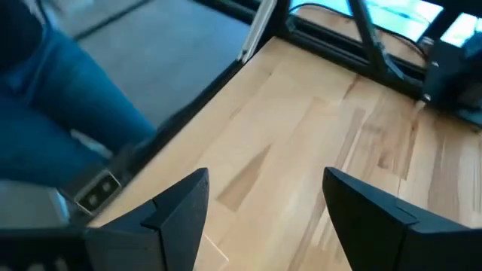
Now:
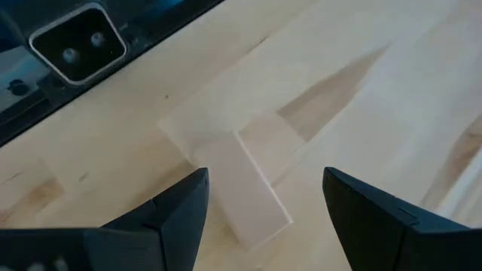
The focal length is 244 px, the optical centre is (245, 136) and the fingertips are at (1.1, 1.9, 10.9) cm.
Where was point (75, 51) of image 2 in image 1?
[95, 197]
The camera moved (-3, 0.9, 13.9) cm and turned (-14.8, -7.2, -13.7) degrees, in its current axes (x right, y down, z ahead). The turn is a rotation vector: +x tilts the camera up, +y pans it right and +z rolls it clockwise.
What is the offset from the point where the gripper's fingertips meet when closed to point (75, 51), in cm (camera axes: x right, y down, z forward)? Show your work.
Same point in image 1: (95, 197)
Lens distortion: small
With the camera's turn undone = (95, 197) rotated by (14.8, 7.2, 13.7) degrees = (134, 101)
Disparity in x = 134 − 75 = 59 px
Pixels from centre = 134 − 245 = -111 px
Depth = (focal length × move right − pixels from centre × move ahead) / disparity = (244 × (-3) − (-111) × 13.9) / 59 = (-732 − (-1542.9)) / 59 = 810.9 / 59 = 13.7 cm
Right of the camera ≈ -9.7 cm
Down from the camera ≈ -4.8 cm
From the fingertips = (right, down, depth) − fingertips = (-9.7, -4.8, 13.7) − (1.1, 1.9, 10.9) = (-10.8, -6.7, 2.8) cm
Between the fingers? no
